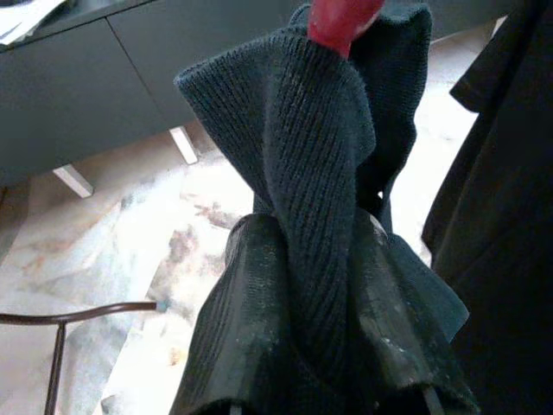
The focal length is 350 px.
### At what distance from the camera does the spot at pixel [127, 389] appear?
Roughly 80.1 cm.

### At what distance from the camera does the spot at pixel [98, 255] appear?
Roughly 104.9 cm.

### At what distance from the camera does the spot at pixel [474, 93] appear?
Roughly 36.4 cm.

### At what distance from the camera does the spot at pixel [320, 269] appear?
Roughly 6.1 cm.

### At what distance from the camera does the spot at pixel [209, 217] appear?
Roughly 105.2 cm.

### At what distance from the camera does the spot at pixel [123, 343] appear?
Roughly 86.8 cm.

